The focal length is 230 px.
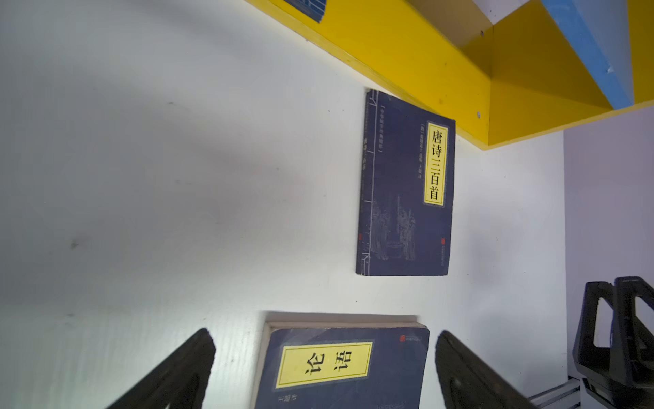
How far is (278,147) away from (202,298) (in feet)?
0.41

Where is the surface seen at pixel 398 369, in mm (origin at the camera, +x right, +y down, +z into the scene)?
(76, 155, 236)

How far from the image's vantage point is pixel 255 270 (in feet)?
0.61

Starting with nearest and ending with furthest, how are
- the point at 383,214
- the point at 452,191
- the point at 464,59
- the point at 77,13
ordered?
the point at 77,13 < the point at 383,214 < the point at 452,191 < the point at 464,59

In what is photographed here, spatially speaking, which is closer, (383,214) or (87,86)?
(87,86)

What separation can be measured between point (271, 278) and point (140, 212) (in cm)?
10.1

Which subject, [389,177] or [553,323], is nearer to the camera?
[389,177]

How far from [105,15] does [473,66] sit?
0.42 metres

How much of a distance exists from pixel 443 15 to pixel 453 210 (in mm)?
251

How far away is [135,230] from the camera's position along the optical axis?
5.89 inches

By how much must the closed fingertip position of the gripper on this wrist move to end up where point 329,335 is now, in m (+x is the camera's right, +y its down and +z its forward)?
(0.004, 0.052, 0.104)

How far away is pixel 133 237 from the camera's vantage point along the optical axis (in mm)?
149

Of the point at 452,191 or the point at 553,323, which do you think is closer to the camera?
the point at 452,191

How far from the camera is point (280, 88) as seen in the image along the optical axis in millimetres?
204

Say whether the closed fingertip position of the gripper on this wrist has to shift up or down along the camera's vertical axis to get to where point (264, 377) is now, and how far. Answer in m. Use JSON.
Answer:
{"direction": "down", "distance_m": 0.069}

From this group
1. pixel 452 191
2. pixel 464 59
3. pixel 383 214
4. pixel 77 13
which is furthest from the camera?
pixel 464 59

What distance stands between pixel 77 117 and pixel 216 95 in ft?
0.27

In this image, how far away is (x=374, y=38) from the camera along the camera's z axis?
0.25 metres

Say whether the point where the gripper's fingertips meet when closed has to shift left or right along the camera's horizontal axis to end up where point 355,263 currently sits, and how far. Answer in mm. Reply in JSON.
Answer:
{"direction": "right", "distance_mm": 31}

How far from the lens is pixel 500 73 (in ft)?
1.15

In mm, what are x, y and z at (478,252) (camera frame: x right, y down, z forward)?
(228, 60, 340)

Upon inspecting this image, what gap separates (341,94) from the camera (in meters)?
0.24

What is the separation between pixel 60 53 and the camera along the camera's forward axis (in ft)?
0.45

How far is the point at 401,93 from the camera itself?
0.27m

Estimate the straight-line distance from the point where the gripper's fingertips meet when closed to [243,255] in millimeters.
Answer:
108

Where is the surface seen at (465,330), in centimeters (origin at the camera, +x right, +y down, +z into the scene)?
(19.4, 15.6, 31.6)

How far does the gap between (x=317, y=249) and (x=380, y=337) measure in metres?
0.11
